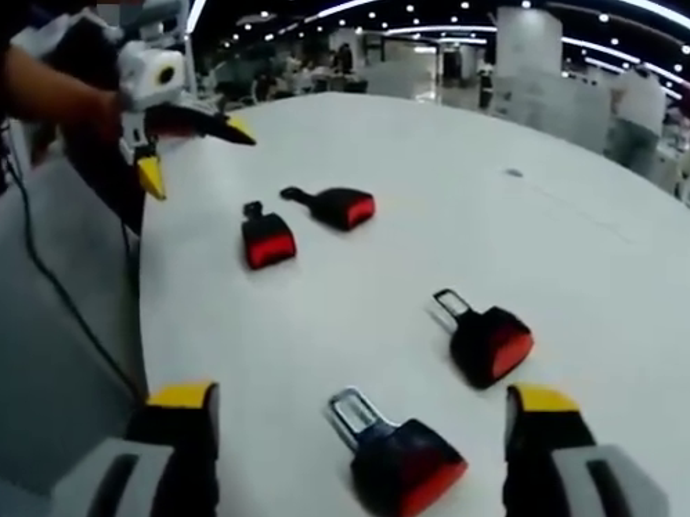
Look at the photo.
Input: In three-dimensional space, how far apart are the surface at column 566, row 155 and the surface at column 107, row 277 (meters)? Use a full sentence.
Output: Going straight from the surface at column 566, row 155 to the surface at column 107, row 277 covers 1.032 meters.
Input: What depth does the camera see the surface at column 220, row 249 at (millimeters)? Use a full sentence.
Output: From where the picture was taken, the surface at column 220, row 249 is about 318 millimeters away.
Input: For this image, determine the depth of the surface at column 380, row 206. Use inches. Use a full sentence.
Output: The surface at column 380, row 206 appears at a camera distance of 14.8 inches.
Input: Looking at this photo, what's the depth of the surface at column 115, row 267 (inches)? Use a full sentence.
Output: The camera is separated from the surface at column 115, row 267 by 10.8 inches.
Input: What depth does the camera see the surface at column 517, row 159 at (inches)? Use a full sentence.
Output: Measured from the camera, the surface at column 517, row 159 is 21.6 inches away.
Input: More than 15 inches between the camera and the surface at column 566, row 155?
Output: Yes
